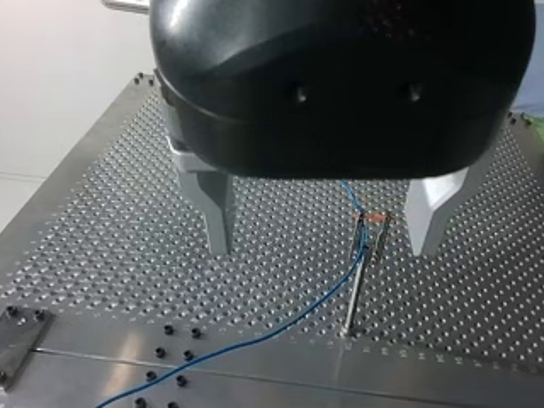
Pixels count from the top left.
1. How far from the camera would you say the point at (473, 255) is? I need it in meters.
0.69 meters
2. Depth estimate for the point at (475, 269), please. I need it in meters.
0.67 meters
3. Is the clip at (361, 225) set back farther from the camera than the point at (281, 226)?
no
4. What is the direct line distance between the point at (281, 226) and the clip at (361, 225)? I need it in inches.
10 inches
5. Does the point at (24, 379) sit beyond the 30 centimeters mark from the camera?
yes
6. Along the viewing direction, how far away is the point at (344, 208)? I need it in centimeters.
77 centimeters
